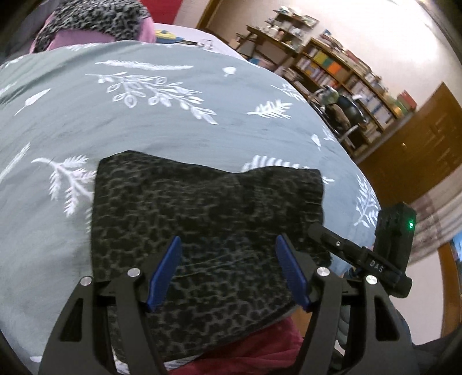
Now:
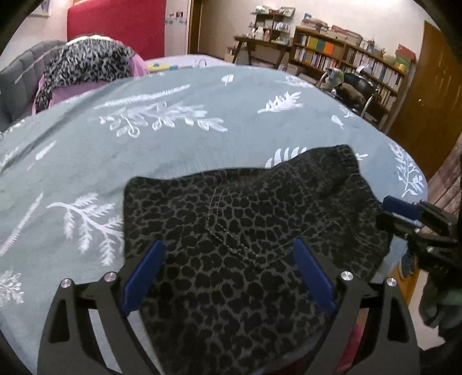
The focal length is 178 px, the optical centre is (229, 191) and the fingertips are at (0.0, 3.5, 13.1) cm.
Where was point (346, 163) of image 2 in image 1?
[311, 186]
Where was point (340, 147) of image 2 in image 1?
[310, 170]
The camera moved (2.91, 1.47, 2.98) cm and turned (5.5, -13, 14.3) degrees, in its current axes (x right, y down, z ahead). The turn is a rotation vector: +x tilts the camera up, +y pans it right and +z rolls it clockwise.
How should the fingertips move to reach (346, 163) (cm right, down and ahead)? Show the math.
Same point in image 1: (311, 186)
Lens distortion: too large to triangulate
Depth by eye ≈ 19.9 cm
Right of the camera ≈ 15.8 cm
Down from the camera ≈ -3.6 cm
Offset = (right, down, depth) - fingertips = (15.8, -3.6, 19.9) - (0.0, 3.5, 13.1) = (15.8, -7.1, 6.8) cm
Would closing now pinch that exact spot? no
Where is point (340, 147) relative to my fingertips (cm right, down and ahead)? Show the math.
Same point in image 1: (310, 170)
Lens distortion: too large to triangulate
Depth by eye ≈ 21.3 cm
Right of the camera ≈ 15.9 cm
Down from the camera ≈ -6.2 cm
Offset = (right, down, depth) - fingertips = (15.9, -6.2, 21.3) - (0.0, 3.5, 13.1) = (15.9, -9.7, 8.2) cm
Would closing now pinch that exact spot? no
